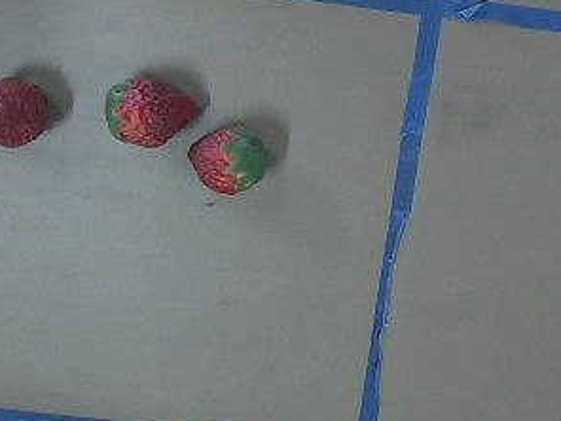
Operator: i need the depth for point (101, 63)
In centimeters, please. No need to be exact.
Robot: 42 centimeters.
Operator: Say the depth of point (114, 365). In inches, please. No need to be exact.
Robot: 18 inches.
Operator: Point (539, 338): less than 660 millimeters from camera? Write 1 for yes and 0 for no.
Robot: 1
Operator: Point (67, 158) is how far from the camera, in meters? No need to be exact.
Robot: 0.43 meters.
